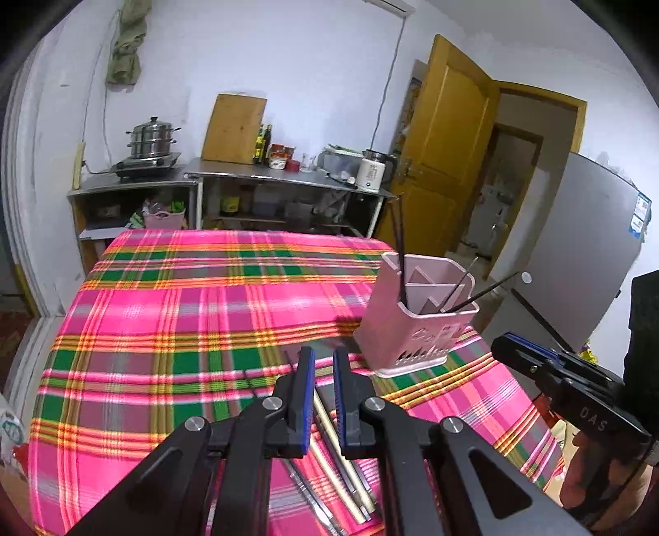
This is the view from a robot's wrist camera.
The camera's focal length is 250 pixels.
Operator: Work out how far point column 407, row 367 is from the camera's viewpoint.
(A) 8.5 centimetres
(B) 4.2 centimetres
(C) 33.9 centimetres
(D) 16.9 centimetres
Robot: C
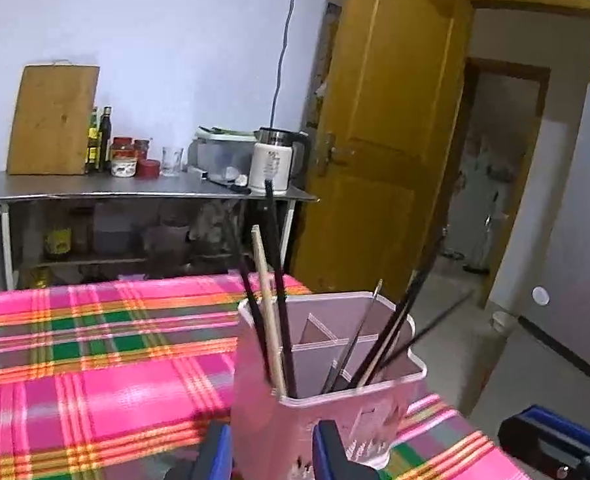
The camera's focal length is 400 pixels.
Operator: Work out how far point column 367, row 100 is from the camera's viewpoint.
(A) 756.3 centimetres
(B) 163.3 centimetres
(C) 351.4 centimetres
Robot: B
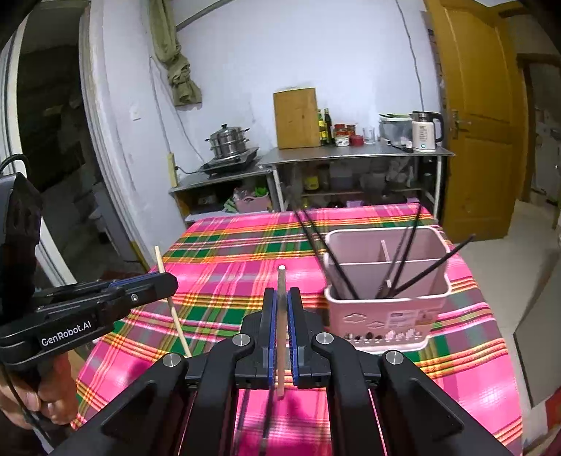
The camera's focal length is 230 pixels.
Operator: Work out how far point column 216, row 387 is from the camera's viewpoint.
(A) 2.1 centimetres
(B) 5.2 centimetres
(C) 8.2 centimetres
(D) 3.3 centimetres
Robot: B
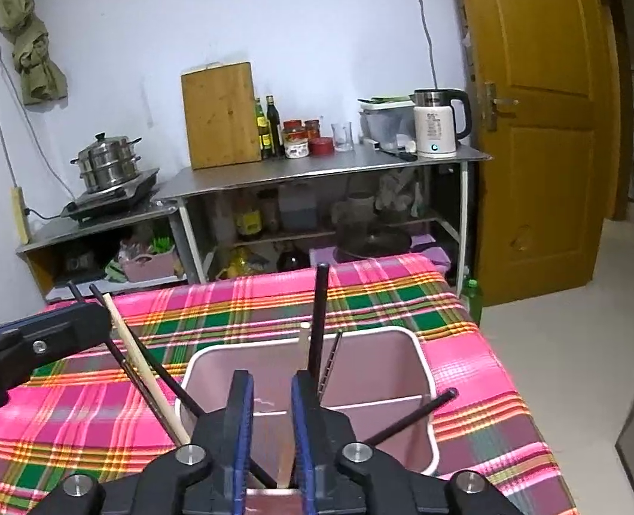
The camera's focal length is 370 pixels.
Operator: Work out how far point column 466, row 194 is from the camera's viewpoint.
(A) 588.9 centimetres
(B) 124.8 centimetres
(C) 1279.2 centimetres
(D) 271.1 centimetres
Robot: B
